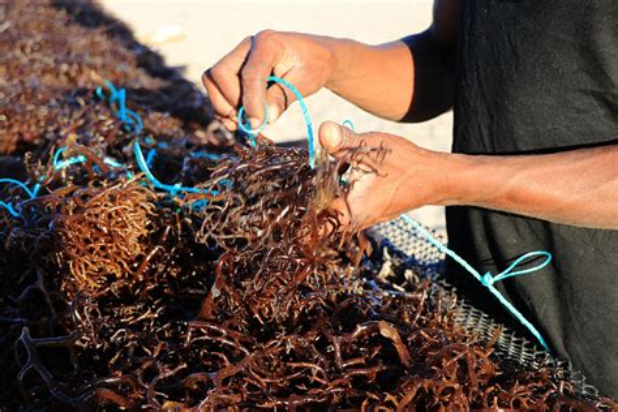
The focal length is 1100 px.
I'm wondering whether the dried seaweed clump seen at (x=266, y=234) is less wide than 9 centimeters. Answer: No
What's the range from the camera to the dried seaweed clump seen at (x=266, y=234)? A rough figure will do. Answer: ~1.20 meters
